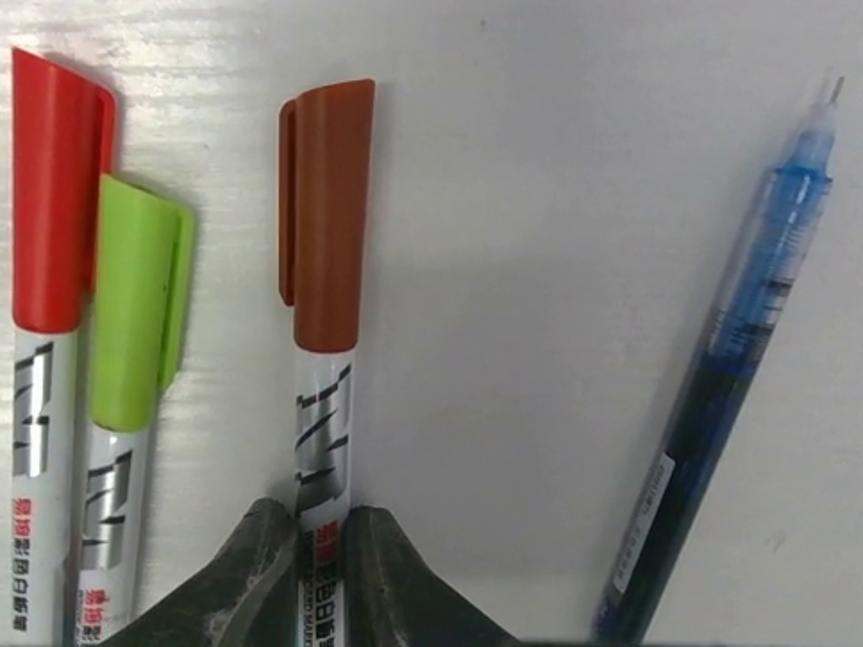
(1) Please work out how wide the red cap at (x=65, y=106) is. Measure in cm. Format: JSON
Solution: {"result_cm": 1.3}
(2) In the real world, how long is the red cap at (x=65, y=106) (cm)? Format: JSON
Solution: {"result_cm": 4.0}
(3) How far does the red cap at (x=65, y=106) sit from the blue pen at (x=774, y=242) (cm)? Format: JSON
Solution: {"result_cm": 11.5}
